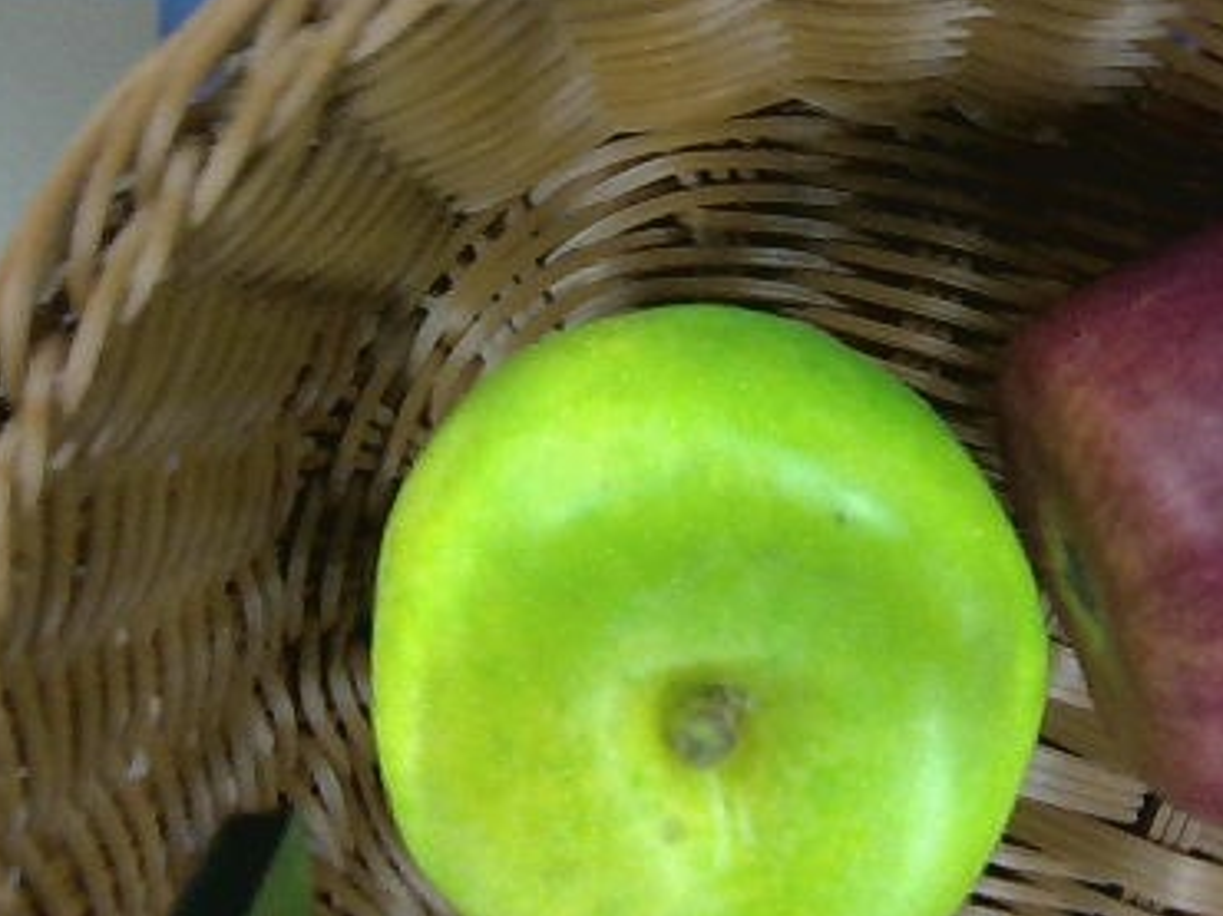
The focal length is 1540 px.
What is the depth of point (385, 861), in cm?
24.2
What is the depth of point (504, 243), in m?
0.223
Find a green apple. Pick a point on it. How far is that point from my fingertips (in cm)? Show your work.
Where the fingertips would meet: pixel (764, 838), depth ≈ 16.0 cm
Green apple: pixel (715, 639), depth ≈ 16.0 cm
Forward = object depth - fingertip depth = 16.0 - 16.0 = 0.0 cm
Right of the fingertips ≈ -0.5 cm
Down from the fingertips ≈ -2.1 cm
Total distance = √(forward² + right² + down²) = √(0.0² + (-0.5)² + (-2.1)²) = 2.2 cm
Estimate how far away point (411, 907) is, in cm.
24.3
